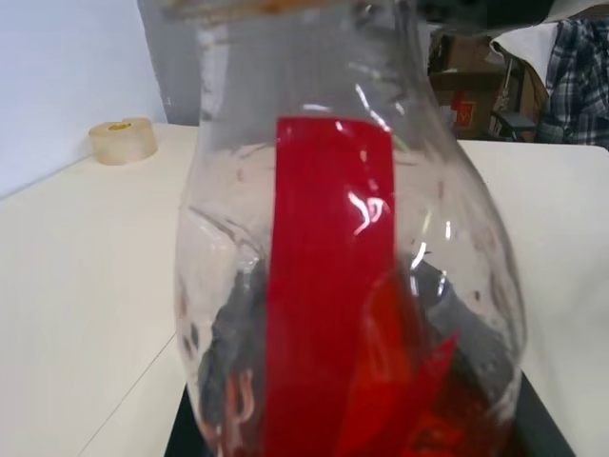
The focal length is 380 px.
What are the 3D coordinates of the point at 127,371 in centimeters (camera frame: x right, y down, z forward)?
(-14.1, 11.2, 29.4)

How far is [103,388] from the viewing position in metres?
0.281

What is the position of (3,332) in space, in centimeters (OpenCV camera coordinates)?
(-27.2, 9.3, 33.4)

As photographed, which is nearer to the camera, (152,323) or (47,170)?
(152,323)

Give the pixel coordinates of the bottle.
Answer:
(333, 286)

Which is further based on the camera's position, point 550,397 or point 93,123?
point 93,123

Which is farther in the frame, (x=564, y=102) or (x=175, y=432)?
(x=564, y=102)

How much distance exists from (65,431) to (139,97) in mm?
677

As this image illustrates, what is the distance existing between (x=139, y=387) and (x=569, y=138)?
1.282 m

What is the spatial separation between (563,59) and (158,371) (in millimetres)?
1283

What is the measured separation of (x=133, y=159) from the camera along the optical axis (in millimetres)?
660

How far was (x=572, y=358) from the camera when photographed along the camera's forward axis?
0.932 ft

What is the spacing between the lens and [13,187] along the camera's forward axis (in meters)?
0.568

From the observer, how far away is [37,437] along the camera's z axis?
0.252 metres

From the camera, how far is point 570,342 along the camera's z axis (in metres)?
0.296

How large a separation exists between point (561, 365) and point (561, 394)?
26 millimetres

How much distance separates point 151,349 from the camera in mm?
311

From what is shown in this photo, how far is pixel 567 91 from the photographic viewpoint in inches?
42.05
